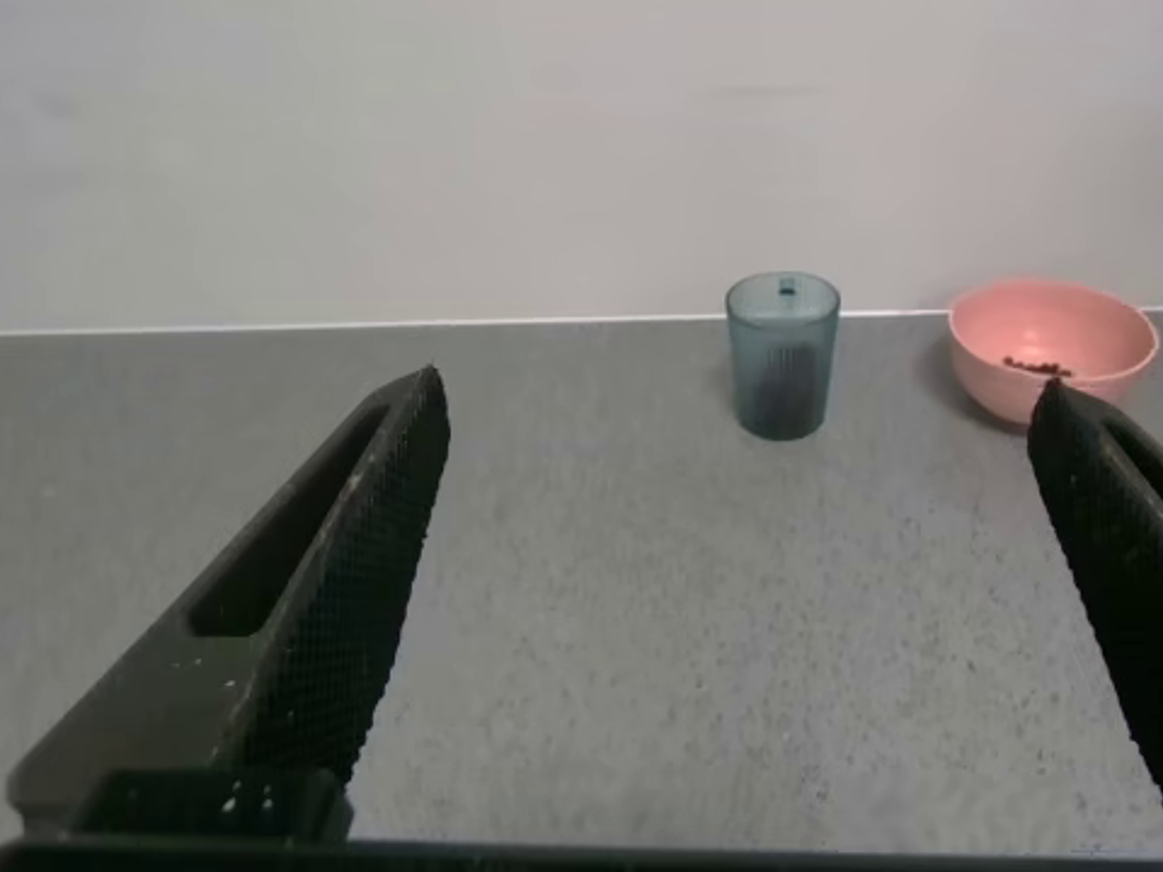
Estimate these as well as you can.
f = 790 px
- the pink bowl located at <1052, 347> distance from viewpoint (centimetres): 64
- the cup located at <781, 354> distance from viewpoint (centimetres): 57
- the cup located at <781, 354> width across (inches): 3
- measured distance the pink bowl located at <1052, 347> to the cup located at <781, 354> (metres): 0.24
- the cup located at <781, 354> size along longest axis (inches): 5
